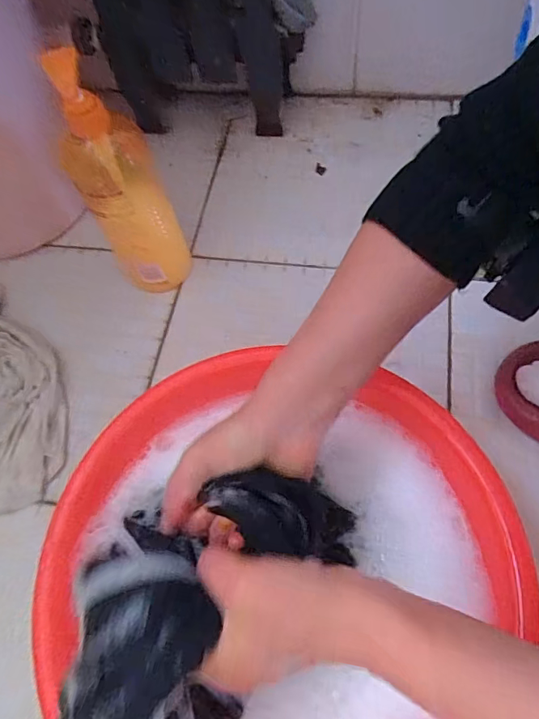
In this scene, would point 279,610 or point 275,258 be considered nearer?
point 279,610

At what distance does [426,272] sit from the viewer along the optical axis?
0.896ft

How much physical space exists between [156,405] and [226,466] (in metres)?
0.126

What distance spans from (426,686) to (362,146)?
24.70 inches

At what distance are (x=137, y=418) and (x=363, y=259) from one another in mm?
233

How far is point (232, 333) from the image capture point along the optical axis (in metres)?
0.542

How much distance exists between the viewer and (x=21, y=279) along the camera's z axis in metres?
0.585

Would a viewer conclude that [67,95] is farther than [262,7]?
No

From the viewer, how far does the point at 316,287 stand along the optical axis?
55.6 cm

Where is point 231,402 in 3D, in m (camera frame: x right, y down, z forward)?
(-0.034, 0.038, 0.410)

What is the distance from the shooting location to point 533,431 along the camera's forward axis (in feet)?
1.458

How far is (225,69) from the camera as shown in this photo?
0.641m

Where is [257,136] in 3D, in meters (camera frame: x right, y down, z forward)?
(-0.017, -0.323, 0.667)

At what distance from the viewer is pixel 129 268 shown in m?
0.525

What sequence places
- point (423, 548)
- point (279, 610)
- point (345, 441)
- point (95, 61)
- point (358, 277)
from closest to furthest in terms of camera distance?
point (279, 610) < point (358, 277) < point (423, 548) < point (345, 441) < point (95, 61)

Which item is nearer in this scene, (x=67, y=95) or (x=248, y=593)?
(x=248, y=593)

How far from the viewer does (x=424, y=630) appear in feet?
0.758

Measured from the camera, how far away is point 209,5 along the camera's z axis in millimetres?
548

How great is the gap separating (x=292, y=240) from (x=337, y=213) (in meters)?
0.075

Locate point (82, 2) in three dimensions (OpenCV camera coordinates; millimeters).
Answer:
(-236, -449, 579)

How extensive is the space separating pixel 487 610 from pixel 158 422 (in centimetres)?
28.7

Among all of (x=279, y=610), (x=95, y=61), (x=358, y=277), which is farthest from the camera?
(x=95, y=61)

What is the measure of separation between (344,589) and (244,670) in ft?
0.217
